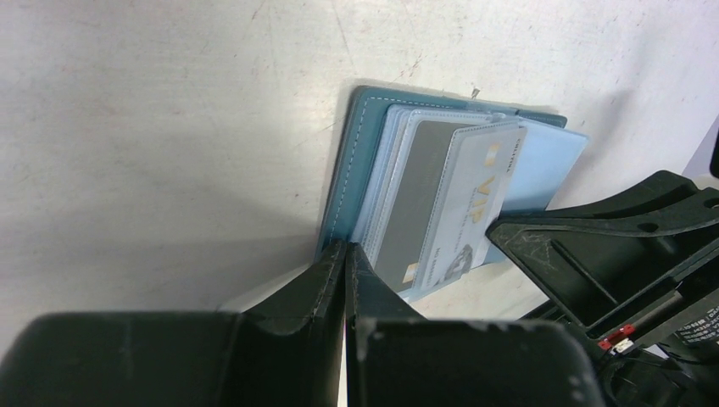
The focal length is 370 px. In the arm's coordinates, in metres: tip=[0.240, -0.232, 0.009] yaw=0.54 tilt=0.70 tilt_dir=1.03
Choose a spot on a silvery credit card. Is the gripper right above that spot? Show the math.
Silvery credit card: at (485, 147)
Going straight down, the gripper lands at: (336, 241)
Offset right in the picture ≈ 0.072 m
Offset up in the picture ≈ 0.028 m
Picture right, in the arm's axes = (cos(yaw), sin(yaw)) = (cos(0.54), sin(0.54)) = (0.858, 0.514)
Picture up, in the arm's axes = (-sin(yaw), cos(yaw)) = (-0.514, 0.858)
Move = offset right × picture right + offset up × picture up = 0.072 × (0.858, 0.514) + 0.028 × (-0.514, 0.858) = (0.047, 0.061) m
Goal = tip + move = (0.240, -0.232) + (0.047, 0.061) = (0.287, -0.171) m
Length of the move = √(0.047² + 0.061²) = 0.077 m
Lined up (within 0.02 m)? 0.077 ≥ 0.02, so no
